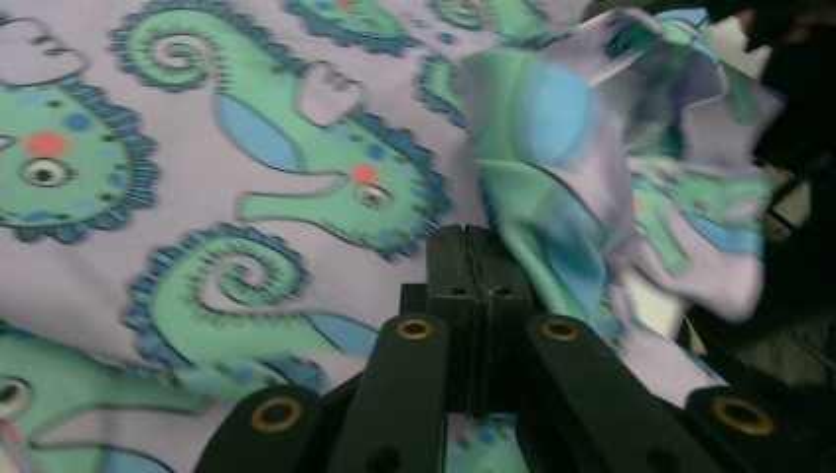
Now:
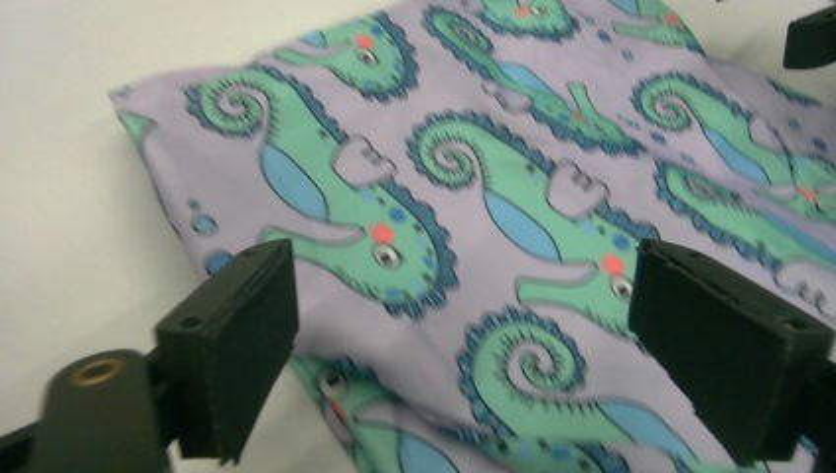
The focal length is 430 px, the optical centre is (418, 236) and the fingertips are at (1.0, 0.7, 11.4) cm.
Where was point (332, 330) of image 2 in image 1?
out of view
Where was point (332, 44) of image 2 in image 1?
out of view
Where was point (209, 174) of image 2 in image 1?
out of view
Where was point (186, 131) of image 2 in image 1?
out of view
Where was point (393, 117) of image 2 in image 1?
[95, 1]
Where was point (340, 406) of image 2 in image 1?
[13, 429]
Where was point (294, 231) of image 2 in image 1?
out of view
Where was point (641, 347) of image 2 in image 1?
[385, 254]
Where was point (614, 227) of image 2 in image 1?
[369, 134]
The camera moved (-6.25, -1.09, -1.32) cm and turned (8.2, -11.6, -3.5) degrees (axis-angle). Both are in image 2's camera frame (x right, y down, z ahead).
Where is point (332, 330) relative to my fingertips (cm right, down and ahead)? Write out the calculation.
Same point in image 1: out of view, so can't triangulate
Depth by eye ≈ 12.6 cm
Right of the camera = (x - centre x) · depth / focal length = (332 - 418) · 12.6 / 430 = -2.5 cm
Down from the camera = (y - centre y) · depth / focal length = (330 - 236) · 12.6 / 430 = 2.8 cm
Offset = (right, down, depth) - fingertips = (-2.5, 2.8, 12.6) - (1.0, 0.7, 11.4) = (-3.5, 2.1, 1.2) cm
Between the fingers? no
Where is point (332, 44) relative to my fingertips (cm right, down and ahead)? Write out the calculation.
Same point in image 1: out of view, so can't triangulate
Depth by eye ≈ 19.7 cm
Right of the camera = (x - centre x) · depth / focal length = (332 - 418) · 19.7 / 430 = -3.9 cm
Down from the camera = (y - centre y) · depth / focal length = (44 - 236) · 19.7 / 430 = -8.8 cm
Offset = (right, down, depth) - fingertips = (-3.9, -8.8, 19.7) - (1.0, 0.7, 11.4) = (-4.9, -9.5, 8.3) cm
Between the fingers? no
